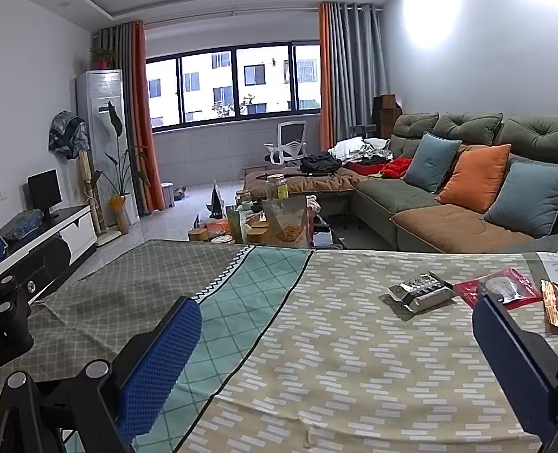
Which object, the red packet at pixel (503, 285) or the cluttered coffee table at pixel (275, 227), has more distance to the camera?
the cluttered coffee table
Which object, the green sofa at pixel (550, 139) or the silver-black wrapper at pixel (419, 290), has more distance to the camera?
the green sofa
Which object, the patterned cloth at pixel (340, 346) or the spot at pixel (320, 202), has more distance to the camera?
the spot at pixel (320, 202)
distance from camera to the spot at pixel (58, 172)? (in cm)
264.4cm
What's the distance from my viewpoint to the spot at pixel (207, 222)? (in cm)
164.0cm
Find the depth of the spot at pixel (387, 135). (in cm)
326.8cm
